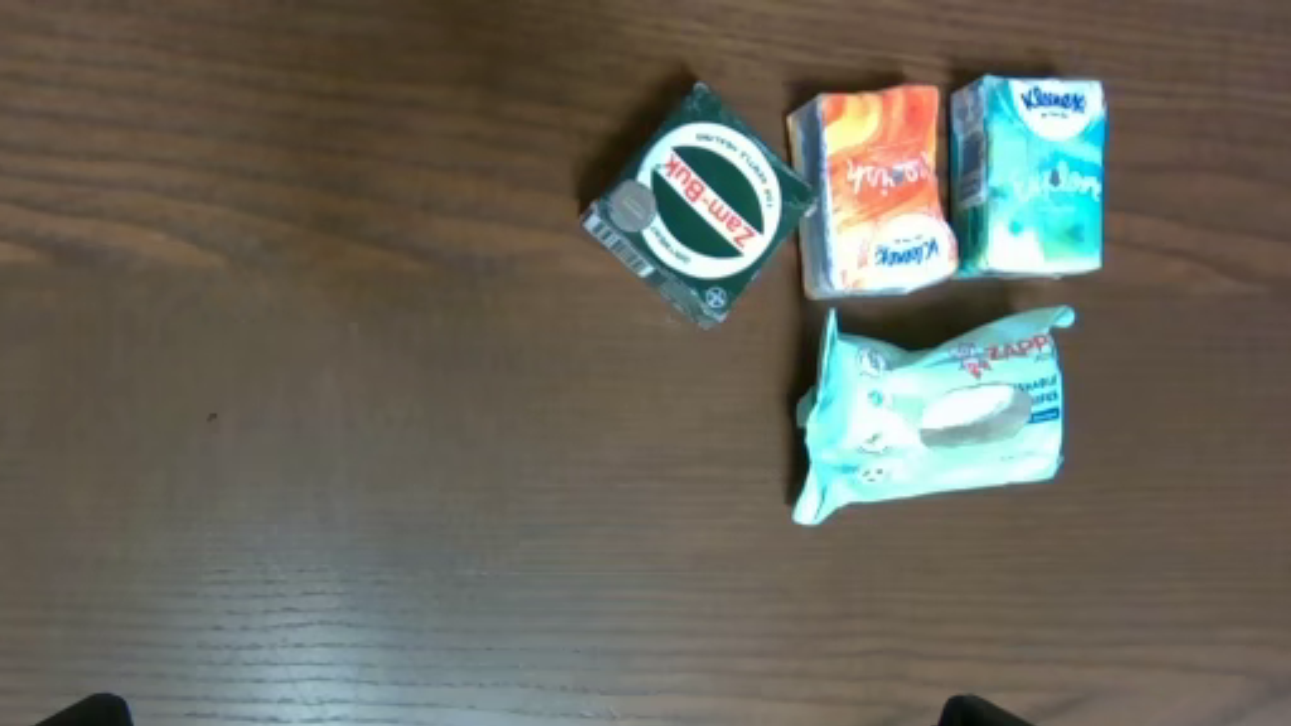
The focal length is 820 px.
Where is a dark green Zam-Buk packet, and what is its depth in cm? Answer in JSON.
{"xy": [707, 202], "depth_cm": 29.8}
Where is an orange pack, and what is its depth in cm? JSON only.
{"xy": [863, 137], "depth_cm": 30.0}
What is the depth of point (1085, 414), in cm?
35.4
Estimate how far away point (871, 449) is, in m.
0.305
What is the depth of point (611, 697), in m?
0.328
